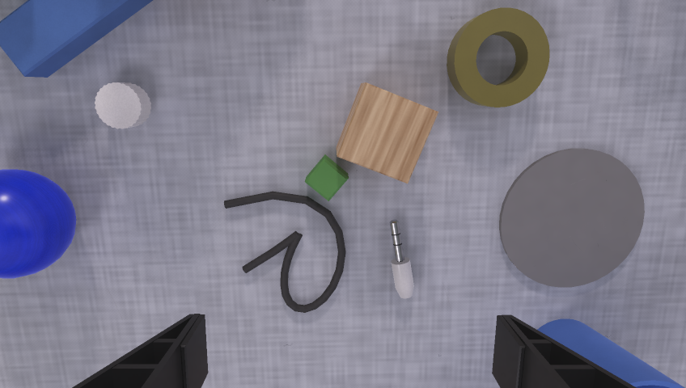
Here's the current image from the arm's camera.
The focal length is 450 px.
Query: How much more must the gripper move forward for its fingers to be level with the cube at (385, 132) in centimeters? Digits only.
Result: 15.2
Query: Along the gripper's pointing direction, how far is the fingertip plane from the coaster at (571, 217) in centimeters? Digits only.
Result: 19.6
Query: Is point (40, 240) found on the right side of the jaws from the camera's view? (Y/N)
Result: N
Query: which way to nudge the arm for the cube at (385, 132), left or right
Result: right
Query: Find the gripper displacement, left-right and up-down in the camera view, that aligns it with the roll of tape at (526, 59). (Unit: centimeters)
Result: right 11.4 and up 8.8
